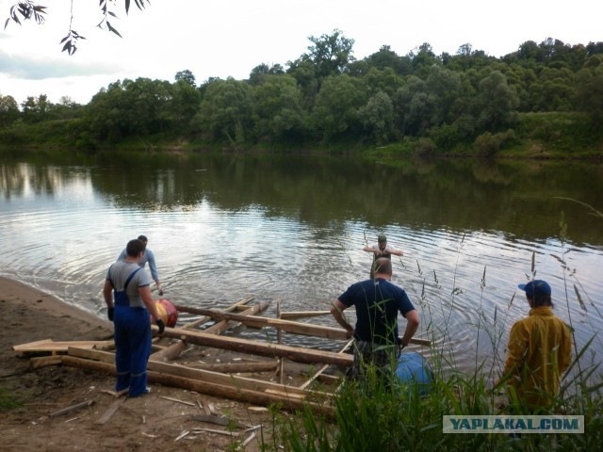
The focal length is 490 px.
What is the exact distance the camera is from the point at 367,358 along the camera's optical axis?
571cm

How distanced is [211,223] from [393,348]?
17909 mm

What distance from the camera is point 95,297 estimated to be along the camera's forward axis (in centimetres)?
1274

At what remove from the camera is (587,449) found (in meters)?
2.89

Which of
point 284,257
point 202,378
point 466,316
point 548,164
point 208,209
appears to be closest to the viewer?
point 202,378

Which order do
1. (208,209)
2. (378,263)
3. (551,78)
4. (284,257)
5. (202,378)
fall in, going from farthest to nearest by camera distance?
1. (551,78)
2. (208,209)
3. (284,257)
4. (202,378)
5. (378,263)

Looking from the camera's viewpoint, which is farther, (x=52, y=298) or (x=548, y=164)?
(x=548, y=164)

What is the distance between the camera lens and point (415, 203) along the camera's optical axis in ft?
90.4

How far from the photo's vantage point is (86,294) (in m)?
13.0

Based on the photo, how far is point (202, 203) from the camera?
1078 inches

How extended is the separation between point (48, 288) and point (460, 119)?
61.8 m

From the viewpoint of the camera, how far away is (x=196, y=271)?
14.8 metres

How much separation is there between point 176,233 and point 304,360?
1352 cm

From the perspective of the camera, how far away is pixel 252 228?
2089 centimetres

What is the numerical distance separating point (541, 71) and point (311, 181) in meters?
55.8

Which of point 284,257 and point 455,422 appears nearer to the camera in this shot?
point 455,422

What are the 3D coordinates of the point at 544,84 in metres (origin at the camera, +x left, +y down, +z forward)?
(-33.65, -19.67, 68.38)

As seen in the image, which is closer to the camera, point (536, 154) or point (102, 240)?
point (102, 240)

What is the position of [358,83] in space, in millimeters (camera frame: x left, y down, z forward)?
(-9179, -22985, 79375)

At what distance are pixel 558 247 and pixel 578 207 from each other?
10475mm

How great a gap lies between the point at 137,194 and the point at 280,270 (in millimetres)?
18527

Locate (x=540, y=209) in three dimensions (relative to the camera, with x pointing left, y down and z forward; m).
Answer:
(-12.36, -0.85, 25.50)

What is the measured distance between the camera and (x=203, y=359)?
875 cm
